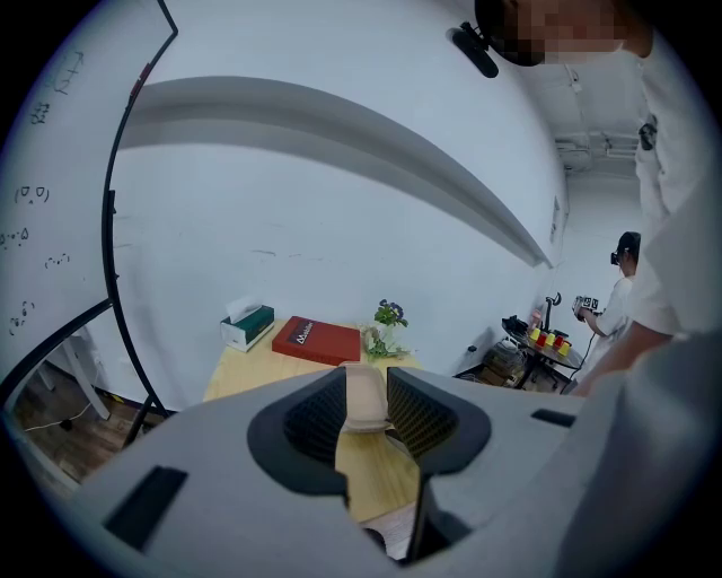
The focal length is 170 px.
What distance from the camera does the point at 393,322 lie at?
594mm

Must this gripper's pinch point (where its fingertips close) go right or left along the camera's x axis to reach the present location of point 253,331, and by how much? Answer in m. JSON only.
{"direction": "left", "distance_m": 0.303}

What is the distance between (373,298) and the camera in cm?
74.2

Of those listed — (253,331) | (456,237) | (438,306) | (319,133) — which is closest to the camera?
(253,331)

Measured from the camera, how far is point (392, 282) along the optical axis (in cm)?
75.2

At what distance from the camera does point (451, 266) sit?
2.867 feet

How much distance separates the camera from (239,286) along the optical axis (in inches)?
20.46

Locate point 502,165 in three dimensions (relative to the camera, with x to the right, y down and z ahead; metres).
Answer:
(0.740, -0.638, 0.625)

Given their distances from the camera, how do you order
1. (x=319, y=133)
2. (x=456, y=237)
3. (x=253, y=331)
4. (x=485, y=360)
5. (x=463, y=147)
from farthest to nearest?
(x=485, y=360) > (x=456, y=237) > (x=463, y=147) > (x=319, y=133) > (x=253, y=331)

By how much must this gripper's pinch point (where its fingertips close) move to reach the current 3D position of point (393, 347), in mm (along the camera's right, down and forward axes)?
(92, 140, 409)

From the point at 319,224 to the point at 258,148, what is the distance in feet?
1.08

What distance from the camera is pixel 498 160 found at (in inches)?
23.70

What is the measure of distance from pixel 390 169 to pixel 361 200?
18.0cm

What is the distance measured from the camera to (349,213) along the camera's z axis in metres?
0.59

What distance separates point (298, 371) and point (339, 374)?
36.0cm

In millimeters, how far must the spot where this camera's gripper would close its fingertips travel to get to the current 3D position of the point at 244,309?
445

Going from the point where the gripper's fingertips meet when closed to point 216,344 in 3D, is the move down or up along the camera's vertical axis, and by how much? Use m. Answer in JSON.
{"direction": "down", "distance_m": 0.180}

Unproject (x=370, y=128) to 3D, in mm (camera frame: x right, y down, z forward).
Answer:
(30, -527, 444)

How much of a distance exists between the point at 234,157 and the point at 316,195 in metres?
0.30

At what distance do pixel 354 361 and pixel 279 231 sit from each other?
469 millimetres

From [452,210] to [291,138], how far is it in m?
0.77

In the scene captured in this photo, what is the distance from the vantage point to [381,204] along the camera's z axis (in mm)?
620

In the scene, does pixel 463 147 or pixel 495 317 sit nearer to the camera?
pixel 463 147

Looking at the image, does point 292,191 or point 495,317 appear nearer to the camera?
point 292,191

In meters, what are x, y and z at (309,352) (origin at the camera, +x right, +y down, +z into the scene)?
(-0.140, 0.178, 0.430)

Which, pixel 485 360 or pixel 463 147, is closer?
pixel 463 147

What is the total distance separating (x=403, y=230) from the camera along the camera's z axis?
0.69 meters
